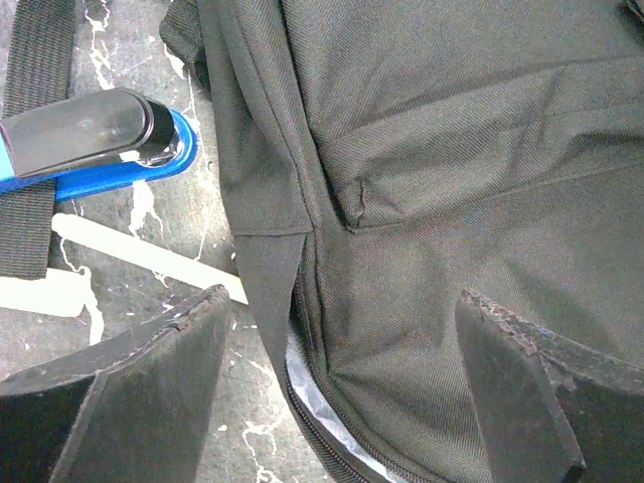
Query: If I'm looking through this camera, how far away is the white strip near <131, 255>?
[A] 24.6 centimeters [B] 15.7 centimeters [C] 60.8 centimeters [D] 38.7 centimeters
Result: A
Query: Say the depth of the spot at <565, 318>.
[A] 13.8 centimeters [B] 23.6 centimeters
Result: B
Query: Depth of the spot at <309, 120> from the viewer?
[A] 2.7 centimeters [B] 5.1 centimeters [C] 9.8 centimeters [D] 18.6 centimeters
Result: D
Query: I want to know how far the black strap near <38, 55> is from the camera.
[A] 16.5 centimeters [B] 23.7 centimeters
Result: B
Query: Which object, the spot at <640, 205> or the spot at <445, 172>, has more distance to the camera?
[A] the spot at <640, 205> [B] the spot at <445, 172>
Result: A
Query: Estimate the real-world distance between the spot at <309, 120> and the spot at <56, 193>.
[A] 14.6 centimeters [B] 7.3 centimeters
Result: A
